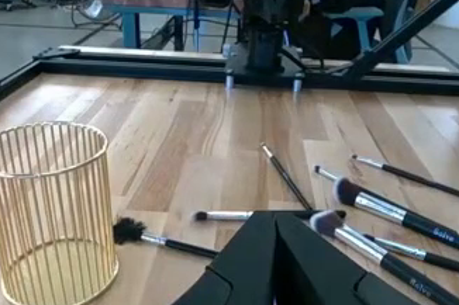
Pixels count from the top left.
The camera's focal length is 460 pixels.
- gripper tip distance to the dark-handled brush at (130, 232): 27 cm
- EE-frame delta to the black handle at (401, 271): Right 11 cm / down 13 cm / forward 19 cm
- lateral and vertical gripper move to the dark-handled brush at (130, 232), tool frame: Left 10 cm / down 12 cm
